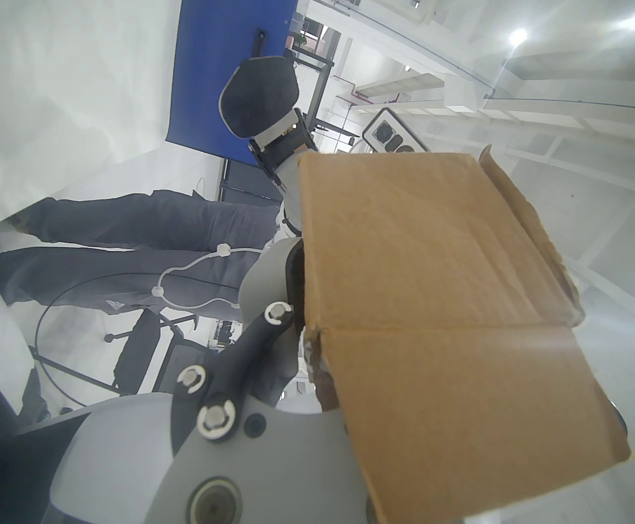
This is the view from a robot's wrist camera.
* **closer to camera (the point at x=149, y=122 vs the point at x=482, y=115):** the point at x=149, y=122
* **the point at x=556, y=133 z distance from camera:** 3.7 m
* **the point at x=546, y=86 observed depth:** 3.7 m
